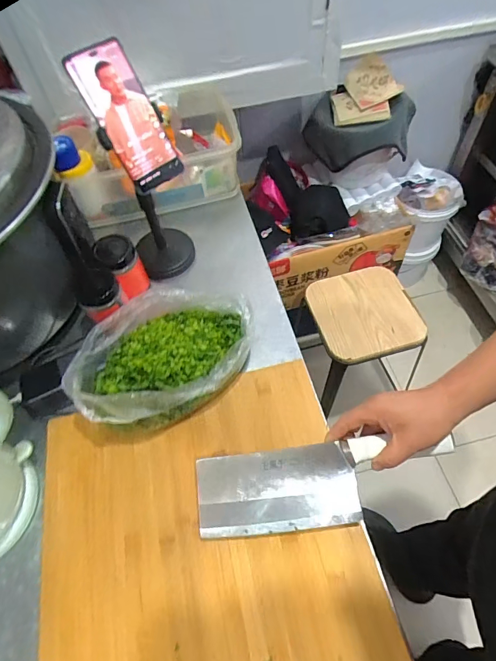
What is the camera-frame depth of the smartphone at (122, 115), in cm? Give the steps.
Opposite edges: (88, 47), (162, 184)
Physical size across the view ≈ 19.5 cm
Apparent size = sqrt((162 - 88)^2 + (184 - 47)^2) = 156 px
Focal length ≈ 390 px
Distance from the camera = focal length * physical size / apparent size = 390 * 19.5 / 156 = 48.8 cm
